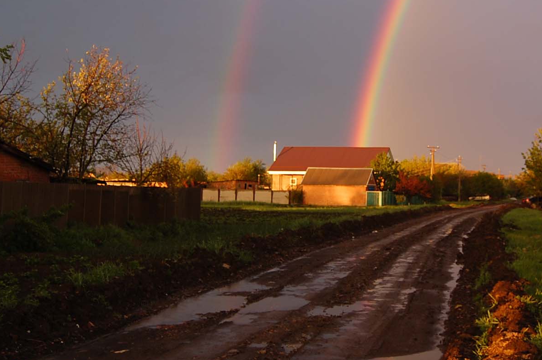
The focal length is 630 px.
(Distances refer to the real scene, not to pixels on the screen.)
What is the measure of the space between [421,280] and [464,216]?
1506 inches

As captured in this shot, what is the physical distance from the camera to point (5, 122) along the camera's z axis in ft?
94.0

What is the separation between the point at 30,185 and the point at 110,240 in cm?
281

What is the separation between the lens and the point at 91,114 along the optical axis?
27.2 metres

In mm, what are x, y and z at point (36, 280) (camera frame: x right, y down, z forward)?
(-4213, 1831, 12153)

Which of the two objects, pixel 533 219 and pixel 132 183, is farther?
pixel 533 219

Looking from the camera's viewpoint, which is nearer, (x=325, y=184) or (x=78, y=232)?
(x=78, y=232)

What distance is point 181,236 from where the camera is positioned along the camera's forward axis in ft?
75.2

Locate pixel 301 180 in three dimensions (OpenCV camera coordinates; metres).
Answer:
(3.92, 0.08, 77.47)

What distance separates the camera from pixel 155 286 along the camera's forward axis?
42.7ft

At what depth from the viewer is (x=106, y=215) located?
2342 centimetres

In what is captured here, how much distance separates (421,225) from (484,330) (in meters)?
29.0

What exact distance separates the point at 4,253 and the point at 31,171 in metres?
11.6

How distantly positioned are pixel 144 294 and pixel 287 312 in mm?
2987

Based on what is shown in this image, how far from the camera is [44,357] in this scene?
27.3 feet

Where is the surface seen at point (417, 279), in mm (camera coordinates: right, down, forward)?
(3645, 2474, 15343)

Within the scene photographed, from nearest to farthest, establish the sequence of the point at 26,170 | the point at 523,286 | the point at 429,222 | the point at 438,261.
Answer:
the point at 523,286, the point at 438,261, the point at 26,170, the point at 429,222

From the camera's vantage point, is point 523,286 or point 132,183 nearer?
point 523,286

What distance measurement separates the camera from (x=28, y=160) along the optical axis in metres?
26.1

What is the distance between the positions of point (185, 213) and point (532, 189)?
106ft

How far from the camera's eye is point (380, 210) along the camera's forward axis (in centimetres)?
5328

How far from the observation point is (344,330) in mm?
9688

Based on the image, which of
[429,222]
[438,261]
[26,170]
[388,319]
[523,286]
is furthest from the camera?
[429,222]
